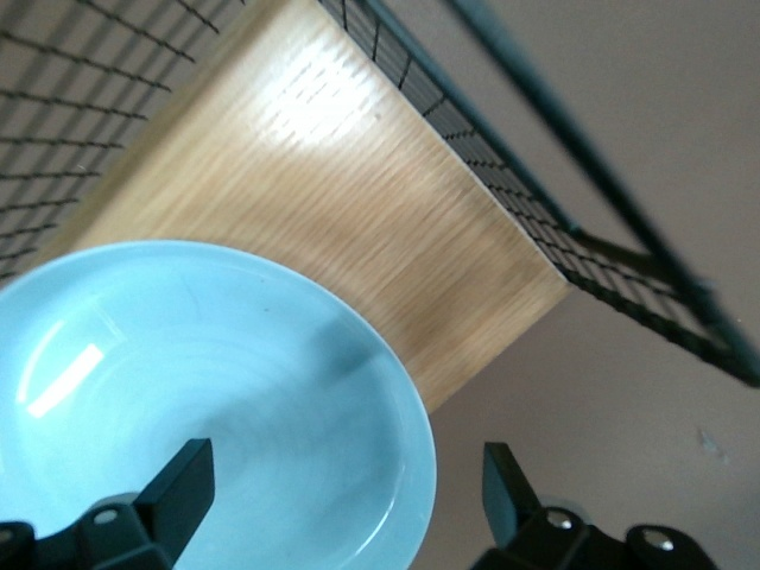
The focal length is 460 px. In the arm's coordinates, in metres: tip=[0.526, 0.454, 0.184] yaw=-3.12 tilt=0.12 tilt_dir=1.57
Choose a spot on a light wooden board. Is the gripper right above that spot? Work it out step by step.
Light wooden board: pixel (289, 157)
Where the gripper would land: (355, 425)
Gap right in the picture ≈ -0.021 m
Gap up in the picture ≈ 0.103 m
Picture right, in the arm's axes = (cos(yaw), sin(yaw)) = (cos(-3.12), sin(-3.12)) = (-1.000, -0.022)
Picture up, in the arm's axes = (-sin(yaw), cos(yaw)) = (0.022, -1.000)
Move = gap right × picture right + gap up × picture up = -0.021 × (-1.000, -0.022) + 0.103 × (0.022, -1.000) = (0.023, -0.103) m
Goal = tip + move = (0.526, 0.454) + (0.023, -0.103) = (0.549, 0.351) m
Distance to move = √(0.023² + (-0.103)²) = 0.106 m
Lined up (within 0.02 m)? 0.106 ≥ 0.02, so no
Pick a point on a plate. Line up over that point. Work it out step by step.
Plate: pixel (144, 347)
Where the gripper would land: (355, 425)
Gap right in the picture ≈ -0.079 m
Gap up in the picture ≈ 0.035 m
Picture right, in the arm's axes = (cos(yaw), sin(yaw)) = (cos(-3.12), sin(-3.12)) = (-1.000, -0.022)
Picture up, in the arm's axes = (-sin(yaw), cos(yaw)) = (0.022, -1.000)
Move = gap right × picture right + gap up × picture up = -0.079 × (-1.000, -0.022) + 0.035 × (0.022, -1.000) = (0.080, -0.033) m
Goal = tip + move = (0.526, 0.454) + (0.080, -0.033) = (0.606, 0.421) m
Distance to move = √(0.080² + (-0.033)²) = 0.087 m
Lined up already (within 0.02 m)? 0.087 ≥ 0.02, so no
